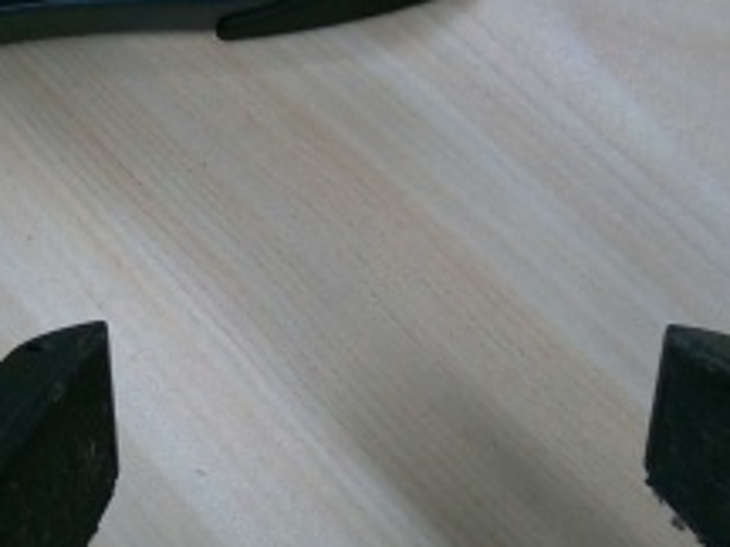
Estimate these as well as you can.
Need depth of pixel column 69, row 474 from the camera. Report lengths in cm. Roughly 7.6 centimetres.
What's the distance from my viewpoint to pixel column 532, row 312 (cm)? 15.0 centimetres from the camera.
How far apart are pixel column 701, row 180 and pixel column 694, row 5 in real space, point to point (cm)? They're about 3.7 centimetres apart.
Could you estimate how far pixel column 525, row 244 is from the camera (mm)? The camera is 153 millimetres from pixel column 525, row 244.
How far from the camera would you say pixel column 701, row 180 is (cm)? Maybe 14.9 centimetres.
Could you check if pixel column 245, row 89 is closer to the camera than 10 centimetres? Nope
